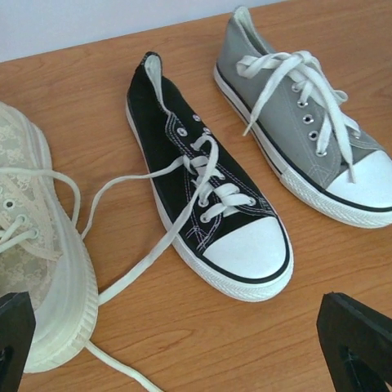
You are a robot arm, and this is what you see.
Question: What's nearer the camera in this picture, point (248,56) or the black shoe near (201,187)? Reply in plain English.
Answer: Closer: the black shoe near (201,187)

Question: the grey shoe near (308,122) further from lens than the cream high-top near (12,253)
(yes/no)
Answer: yes

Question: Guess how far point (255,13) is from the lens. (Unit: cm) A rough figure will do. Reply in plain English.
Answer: Close to 45 centimeters.

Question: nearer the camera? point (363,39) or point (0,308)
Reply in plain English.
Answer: Pretty sure it's point (0,308).

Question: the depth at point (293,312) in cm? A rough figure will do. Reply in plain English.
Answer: Around 27 centimeters.

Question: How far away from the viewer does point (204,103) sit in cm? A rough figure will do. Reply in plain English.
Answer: Somewhere near 37 centimeters.

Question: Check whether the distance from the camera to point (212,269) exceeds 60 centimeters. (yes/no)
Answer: no

